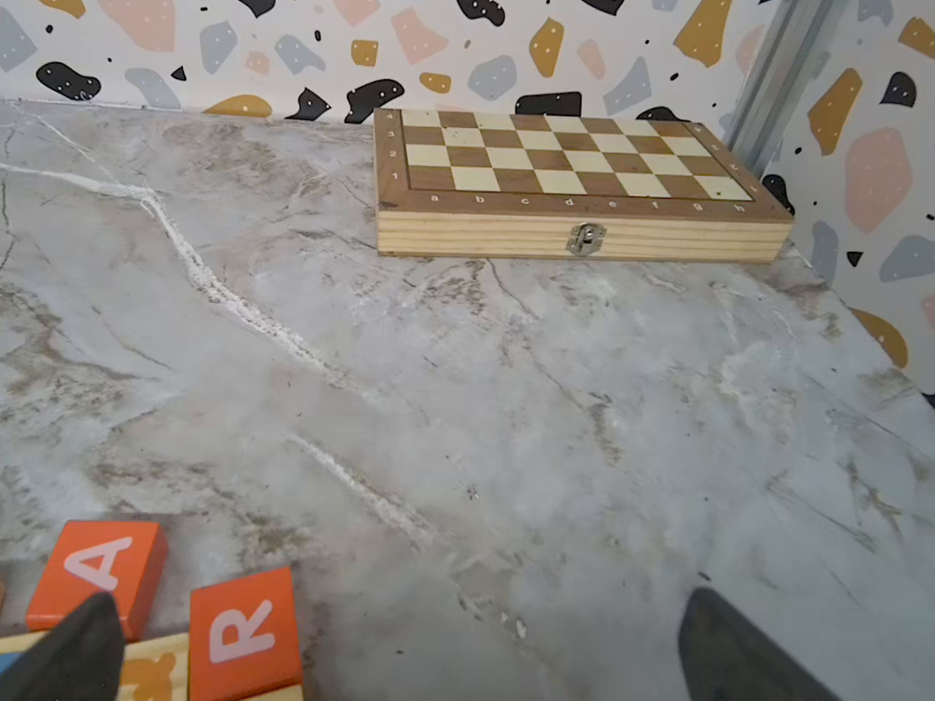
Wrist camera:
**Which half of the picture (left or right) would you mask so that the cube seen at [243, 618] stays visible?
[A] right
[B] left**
[A]

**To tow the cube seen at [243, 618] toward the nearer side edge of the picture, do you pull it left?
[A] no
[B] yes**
[B]

